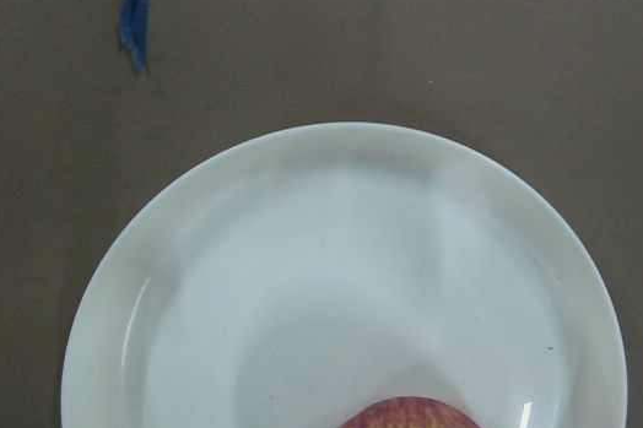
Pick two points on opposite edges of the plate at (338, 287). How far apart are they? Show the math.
Actual span ≈ 17.3 cm
Edge pixels: (81, 302), (610, 302)
Span in pixels = 610 - 81 = 529 px
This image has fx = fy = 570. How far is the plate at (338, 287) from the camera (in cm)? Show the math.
Distance = focal length * actual span / span in pixels = 570 * 17.3 / 529 = 18.6 cm
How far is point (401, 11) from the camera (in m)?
0.200
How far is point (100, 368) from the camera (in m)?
0.187
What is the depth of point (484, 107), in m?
0.203
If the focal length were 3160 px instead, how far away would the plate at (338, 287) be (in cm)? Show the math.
Distance = focal length * actual span / span in pixels = 3160 * 17.3 / 529 = 103.3 cm
